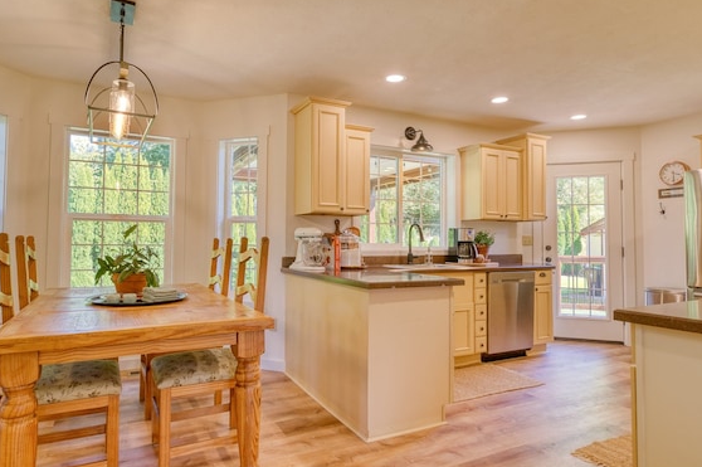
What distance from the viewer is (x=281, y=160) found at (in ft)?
12.4

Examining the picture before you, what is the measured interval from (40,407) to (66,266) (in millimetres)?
2167

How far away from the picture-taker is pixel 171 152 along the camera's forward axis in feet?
12.8

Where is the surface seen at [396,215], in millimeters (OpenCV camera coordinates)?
(488, -193, 4492)

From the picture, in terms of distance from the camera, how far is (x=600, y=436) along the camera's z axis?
8.34 ft

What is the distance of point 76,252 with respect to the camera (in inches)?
139

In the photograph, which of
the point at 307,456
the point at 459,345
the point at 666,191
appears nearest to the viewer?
the point at 307,456

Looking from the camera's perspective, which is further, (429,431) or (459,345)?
(459,345)

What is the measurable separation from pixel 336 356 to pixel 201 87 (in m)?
2.59

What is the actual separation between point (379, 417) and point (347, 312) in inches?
24.3

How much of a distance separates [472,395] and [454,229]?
6.55 feet

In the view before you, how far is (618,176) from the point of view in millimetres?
4955

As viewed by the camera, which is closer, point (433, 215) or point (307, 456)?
point (307, 456)

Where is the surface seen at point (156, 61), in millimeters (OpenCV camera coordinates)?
(-1481, -1313, 3069)

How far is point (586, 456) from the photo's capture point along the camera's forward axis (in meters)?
2.30

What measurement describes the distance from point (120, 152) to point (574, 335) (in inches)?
209

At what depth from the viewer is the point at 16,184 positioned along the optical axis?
325cm

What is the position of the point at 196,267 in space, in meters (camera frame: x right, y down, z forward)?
(-1.47, 0.32, 3.92)

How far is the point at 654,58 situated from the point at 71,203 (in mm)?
4788

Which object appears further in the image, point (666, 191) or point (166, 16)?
point (666, 191)

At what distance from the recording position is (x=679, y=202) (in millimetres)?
4542

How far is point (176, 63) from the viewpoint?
3.12 metres

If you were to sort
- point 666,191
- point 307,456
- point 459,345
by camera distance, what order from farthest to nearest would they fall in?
point 666,191 → point 459,345 → point 307,456
